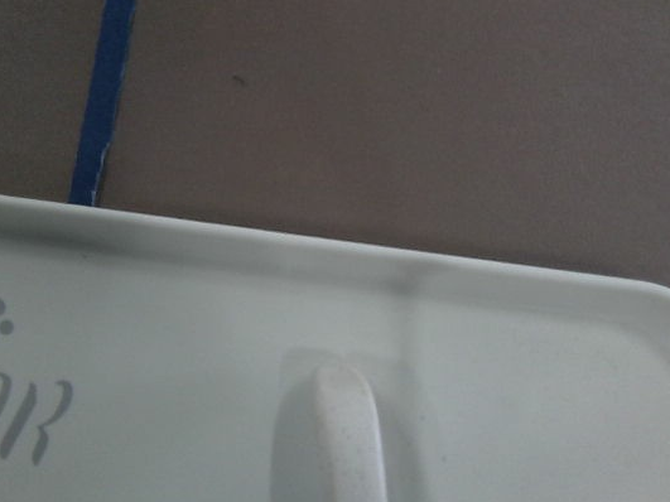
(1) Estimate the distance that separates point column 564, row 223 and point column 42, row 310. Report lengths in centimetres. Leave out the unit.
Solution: 15.5
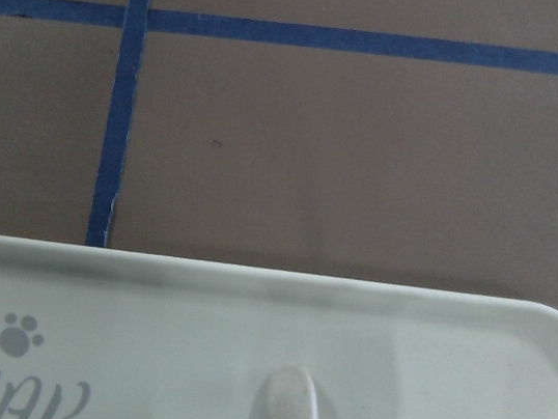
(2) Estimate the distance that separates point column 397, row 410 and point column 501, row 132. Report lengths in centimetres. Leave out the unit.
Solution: 11.7
